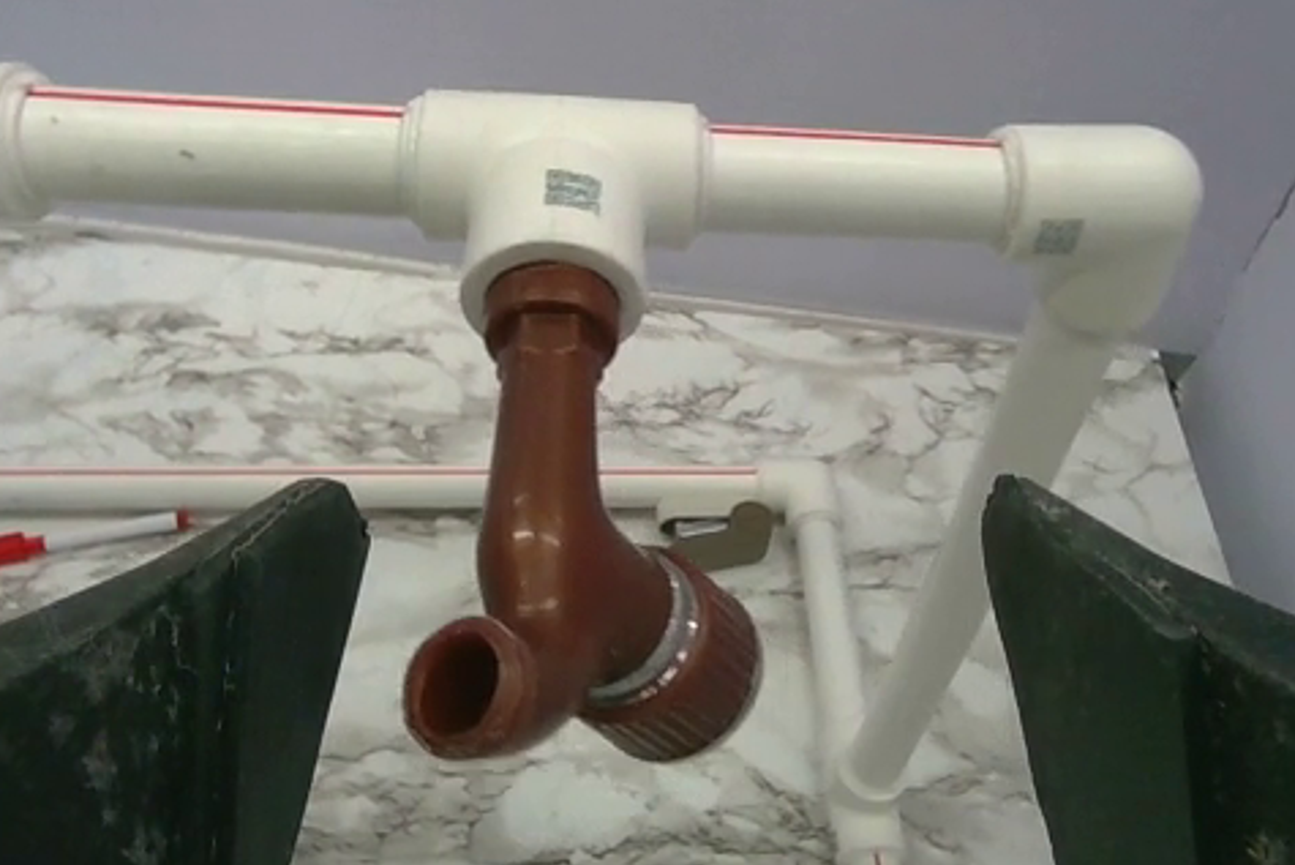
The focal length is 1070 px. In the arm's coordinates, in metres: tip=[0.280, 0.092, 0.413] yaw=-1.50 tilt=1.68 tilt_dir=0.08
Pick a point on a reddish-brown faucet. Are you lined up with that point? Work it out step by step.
Reddish-brown faucet: pixel (606, 631)
Where the gripper would land if lowered straight down: (642, 722)
Gap right in the picture ≈ -0.007 m
Gap up in the picture ≈ 0.002 m
Picture right, in the arm's axes = (cos(yaw), sin(yaw)) = (cos(-1.50), sin(-1.50)) = (0.071, -0.997)
Picture up, in the arm's axes = (-sin(yaw), cos(yaw)) = (0.997, 0.071)
Move = gap right * picture right + gap up * picture up = -0.007 * (0.071, -0.997) + 0.002 * (0.997, 0.071) = (0.001, 0.007) m
Goal = tip + move = (0.280, 0.092) + (0.001, 0.007) = (0.281, 0.099) m
Length of the move = sqrt(0.001^2 + 0.007^2) = 0.007 m
Lined up (within 0.02 m)? 0.007 < 0.02, so yes
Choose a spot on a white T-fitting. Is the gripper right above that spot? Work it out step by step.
White T-fitting: pixel (532, 178)
Where the gripper would land if lowered straight down: (642, 722)
Gap right in the picture ≈ -0.029 m
Gap up in the picture ≈ 0.087 m
Picture right, in the arm's axes = (cos(yaw), sin(yaw)) = (cos(-1.50), sin(-1.50)) = (0.071, -0.997)
Picture up, in the arm's axes = (-sin(yaw), cos(yaw)) = (0.997, 0.071)
Move = gap right * picture right + gap up * picture up = -0.029 * (0.071, -0.997) + 0.087 * (0.997, 0.071) = (0.085, 0.035) m
Goal = tip + move = (0.280, 0.092) + (0.085, 0.035) = (0.365, 0.127) m
Length of the move = sqrt(0.085^2 + 0.035^2) = 0.092 m
Lined up (within 0.02 m)? 0.092 >= 0.02, so no
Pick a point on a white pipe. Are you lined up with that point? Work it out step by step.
White pipe: pixel (1048, 386)
Where the gripper would land if lowered straight down: (642, 722)
Gap right in the picture ≈ 0.108 m
Gap up in the picture ≈ 0.116 m
Picture right, in the arm's axes = (cos(yaw), sin(yaw)) = (cos(-1.50), sin(-1.50)) = (0.071, -0.997)
Picture up, in the arm's axes = (-sin(yaw), cos(yaw)) = (0.997, 0.071)
Move = gap right * picture right + gap up * picture up = 0.108 * (0.071, -0.997) + 0.116 * (0.997, 0.071) = (0.123, -0.099) m
Goal = tip + move = (0.280, 0.092) + (0.123, -0.099) = (0.403, -0.007) m
Length of the move = sqrt(0.123^2 + (-0.099)^2) = 0.158 m
Lined up (within 0.02 m)? 0.158 >= 0.02, so no
